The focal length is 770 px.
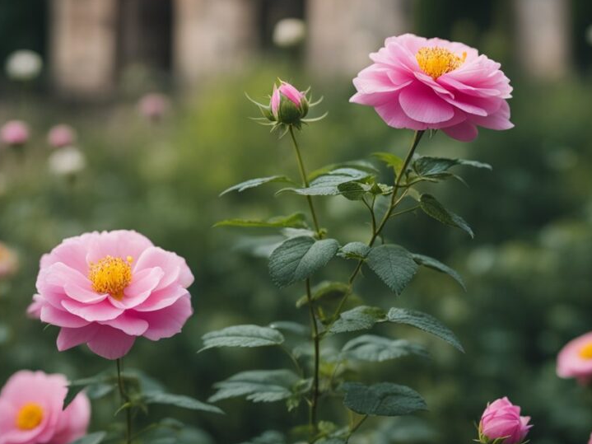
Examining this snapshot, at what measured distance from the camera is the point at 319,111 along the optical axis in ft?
15.4

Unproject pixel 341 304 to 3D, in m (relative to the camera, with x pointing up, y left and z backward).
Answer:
(-0.12, -0.07, -1.11)

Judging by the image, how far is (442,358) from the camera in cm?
280

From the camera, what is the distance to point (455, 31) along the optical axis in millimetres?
9044

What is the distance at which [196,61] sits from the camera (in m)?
11.4

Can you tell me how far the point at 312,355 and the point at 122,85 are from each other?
36.3ft

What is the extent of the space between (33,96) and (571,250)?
320 inches

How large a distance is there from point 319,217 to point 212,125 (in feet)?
5.51

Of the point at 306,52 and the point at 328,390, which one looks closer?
the point at 328,390

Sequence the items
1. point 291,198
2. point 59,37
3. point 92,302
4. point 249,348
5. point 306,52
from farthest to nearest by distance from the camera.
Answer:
point 59,37 → point 306,52 → point 291,198 → point 249,348 → point 92,302

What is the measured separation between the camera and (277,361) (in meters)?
3.24

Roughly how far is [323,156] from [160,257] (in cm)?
315

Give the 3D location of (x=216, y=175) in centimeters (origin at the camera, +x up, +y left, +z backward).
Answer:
(26, 45, -440)

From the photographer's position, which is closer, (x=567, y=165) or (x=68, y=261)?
(x=68, y=261)

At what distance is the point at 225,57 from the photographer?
11.1 meters

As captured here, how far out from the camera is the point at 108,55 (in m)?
12.3

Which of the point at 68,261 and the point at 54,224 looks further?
the point at 54,224

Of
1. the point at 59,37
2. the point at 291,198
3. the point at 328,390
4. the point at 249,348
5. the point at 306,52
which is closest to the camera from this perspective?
the point at 328,390

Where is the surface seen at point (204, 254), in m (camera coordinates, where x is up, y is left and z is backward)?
(-0.16, 0.45, -3.84)

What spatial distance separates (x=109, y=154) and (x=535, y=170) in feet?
9.78

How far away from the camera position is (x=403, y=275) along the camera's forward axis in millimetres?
954

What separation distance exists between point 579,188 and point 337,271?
1574 millimetres

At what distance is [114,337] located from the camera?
1.03 metres
